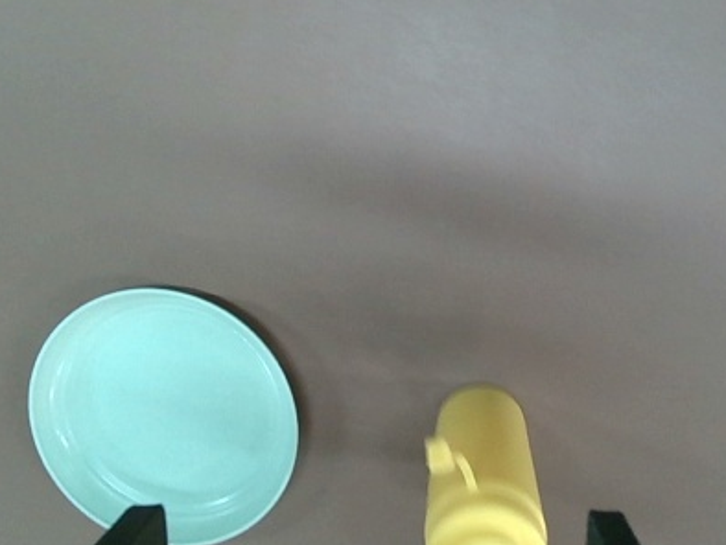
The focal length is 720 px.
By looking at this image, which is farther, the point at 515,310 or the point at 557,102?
the point at 515,310

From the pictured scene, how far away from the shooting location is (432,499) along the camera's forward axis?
38.7cm

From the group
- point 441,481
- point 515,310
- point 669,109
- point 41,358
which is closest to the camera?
point 441,481

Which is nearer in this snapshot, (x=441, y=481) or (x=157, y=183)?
(x=441, y=481)

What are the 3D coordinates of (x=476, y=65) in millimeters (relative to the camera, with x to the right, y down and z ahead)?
(74, -135, 457)

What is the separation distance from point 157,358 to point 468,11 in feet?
1.063

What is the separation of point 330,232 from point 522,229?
0.131 m

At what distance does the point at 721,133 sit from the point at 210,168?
0.341m

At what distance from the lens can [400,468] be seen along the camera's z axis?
1.728 ft

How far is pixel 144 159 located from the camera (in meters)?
0.509

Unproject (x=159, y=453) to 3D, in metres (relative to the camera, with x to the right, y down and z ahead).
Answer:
(-0.151, 0.136, 0.549)

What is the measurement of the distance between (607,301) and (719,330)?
0.079 meters

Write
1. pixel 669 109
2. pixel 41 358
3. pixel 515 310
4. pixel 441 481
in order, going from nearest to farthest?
1. pixel 441 481
2. pixel 669 109
3. pixel 515 310
4. pixel 41 358

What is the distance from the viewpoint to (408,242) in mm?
489

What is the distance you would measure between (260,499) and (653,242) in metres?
0.333

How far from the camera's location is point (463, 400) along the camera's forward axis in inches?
19.13

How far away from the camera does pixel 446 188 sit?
477mm

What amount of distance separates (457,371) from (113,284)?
25.6cm

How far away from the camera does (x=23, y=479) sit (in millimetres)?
583

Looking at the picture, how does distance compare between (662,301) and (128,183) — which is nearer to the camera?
(662,301)

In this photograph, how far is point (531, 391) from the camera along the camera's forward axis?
1.631 feet

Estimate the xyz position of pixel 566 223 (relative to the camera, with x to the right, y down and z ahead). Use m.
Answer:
(0.137, -0.033, 0.468)

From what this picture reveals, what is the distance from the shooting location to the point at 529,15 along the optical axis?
445 mm
